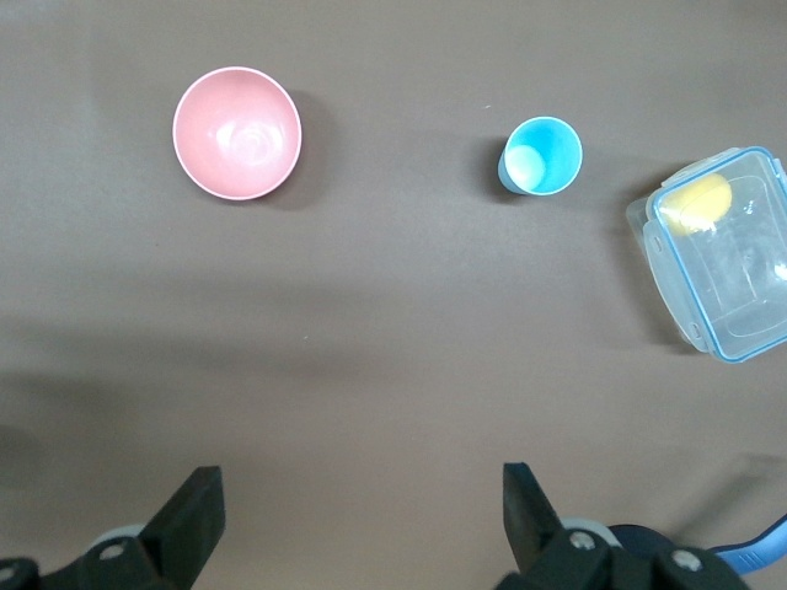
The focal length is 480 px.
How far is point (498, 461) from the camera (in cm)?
57.9
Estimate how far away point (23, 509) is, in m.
0.588
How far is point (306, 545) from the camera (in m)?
0.592
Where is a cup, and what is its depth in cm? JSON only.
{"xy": [539, 165], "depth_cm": 53.5}
